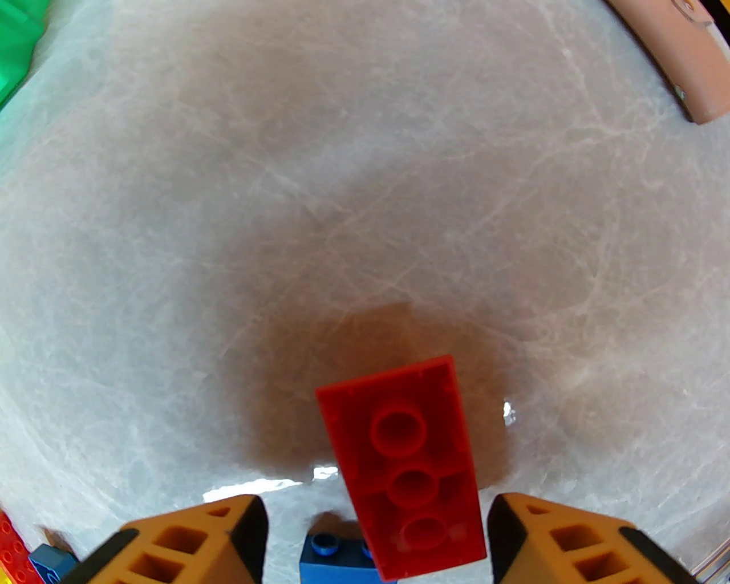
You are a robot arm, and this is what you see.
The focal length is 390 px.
Is pixel (x=393, y=237) less than 20 centimeters out from the lens? -> Yes.
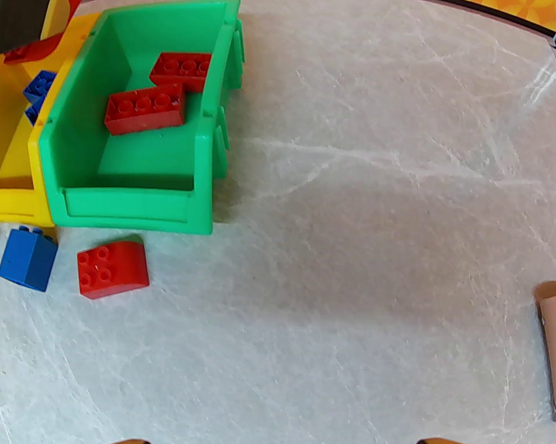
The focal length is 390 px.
Is pixel (x=509, y=286) less than 40 centimeters out from the lens? -> Yes.
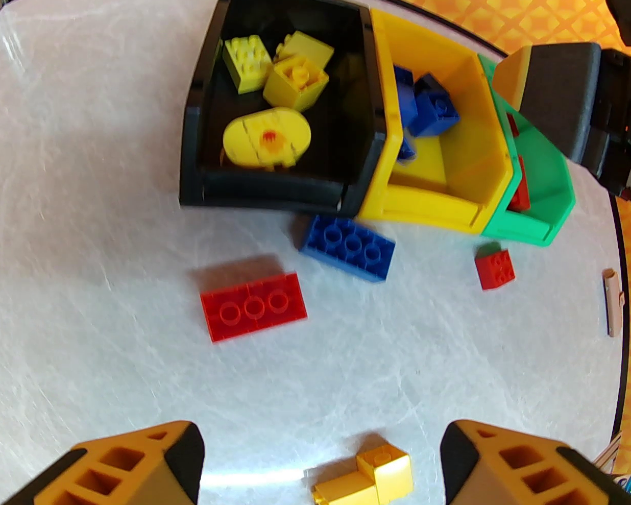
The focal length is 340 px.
Is pixel (x=179, y=231) less than 33 centimeters out from the lens? -> Yes.
